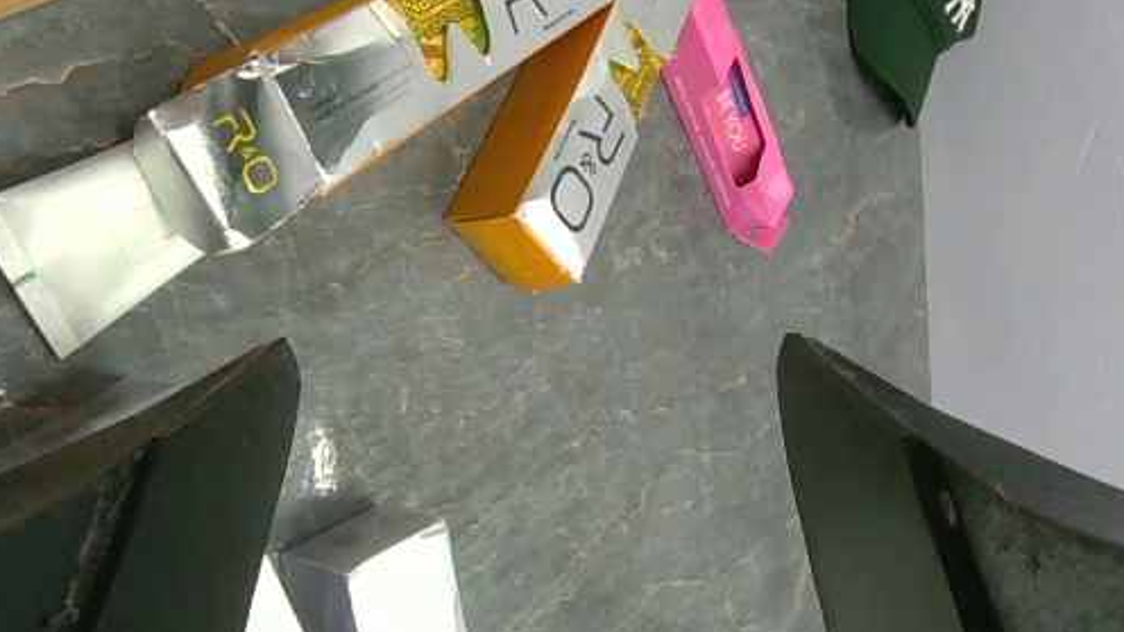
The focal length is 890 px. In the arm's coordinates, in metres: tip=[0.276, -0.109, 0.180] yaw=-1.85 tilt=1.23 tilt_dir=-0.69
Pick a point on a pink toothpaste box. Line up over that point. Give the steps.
Pink toothpaste box: pixel (705, 75)
Where the gripper would land: (105, 376)
Offset right in the picture ≈ 0.300 m
Offset up in the picture ≈ 0.169 m
Picture right, in the arm's axes = (cos(yaw), sin(yaw)) = (cos(-1.85), sin(-1.85)) = (-0.276, -0.961)
Picture up, in the arm's axes = (-sin(yaw), cos(yaw)) = (0.961, -0.276)
Move = offset right · picture right + offset up · picture up = 0.300 · (-0.276, -0.961) + 0.169 · (0.961, -0.276) = (0.080, -0.335) m
Target = tip + move = (0.276, -0.109) + (0.080, -0.335) = (0.356, -0.444) m
Distance to move = √(0.080² + (-0.335)²) = 0.344 m
Lined up before moving (within 0.02 m)? 0.344 ≥ 0.02, so no
